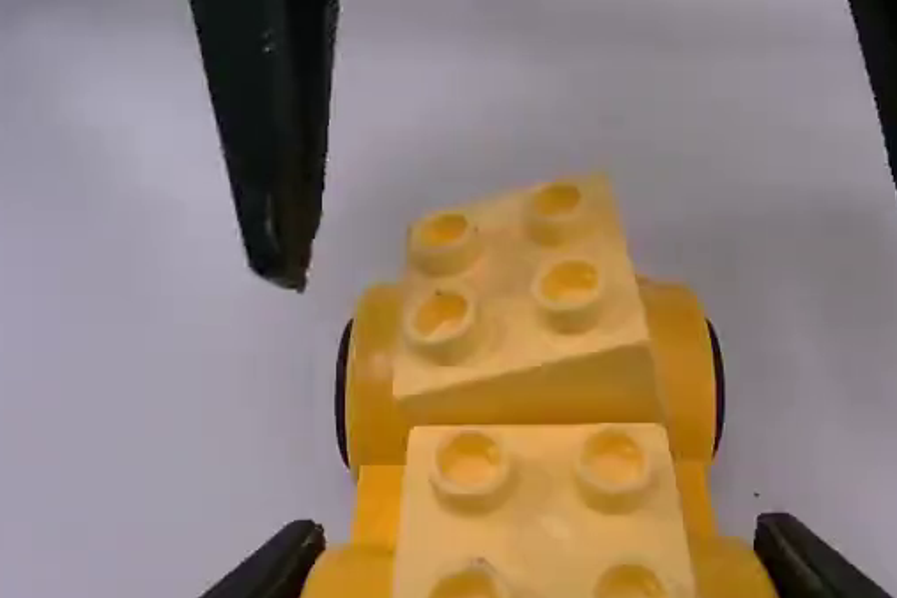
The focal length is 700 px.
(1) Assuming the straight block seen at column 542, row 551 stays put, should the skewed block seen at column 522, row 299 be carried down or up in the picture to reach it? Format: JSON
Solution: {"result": "down"}
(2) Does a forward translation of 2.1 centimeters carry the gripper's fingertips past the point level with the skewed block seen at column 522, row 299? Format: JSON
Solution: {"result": true}
